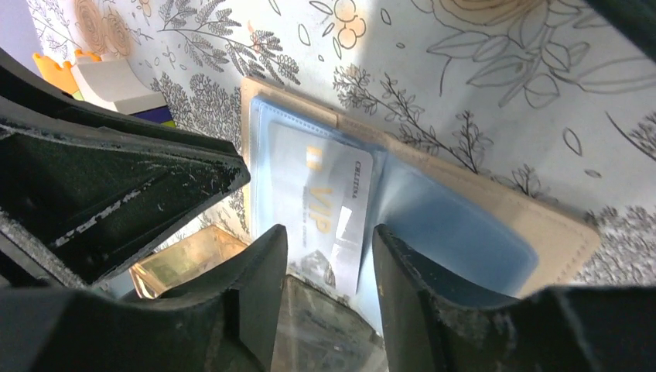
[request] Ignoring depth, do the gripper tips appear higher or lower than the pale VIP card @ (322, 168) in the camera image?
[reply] lower
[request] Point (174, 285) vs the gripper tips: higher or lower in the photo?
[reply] lower
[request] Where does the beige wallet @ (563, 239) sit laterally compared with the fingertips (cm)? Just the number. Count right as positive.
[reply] +7.9
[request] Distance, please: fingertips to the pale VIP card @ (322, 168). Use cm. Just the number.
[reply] 2.9
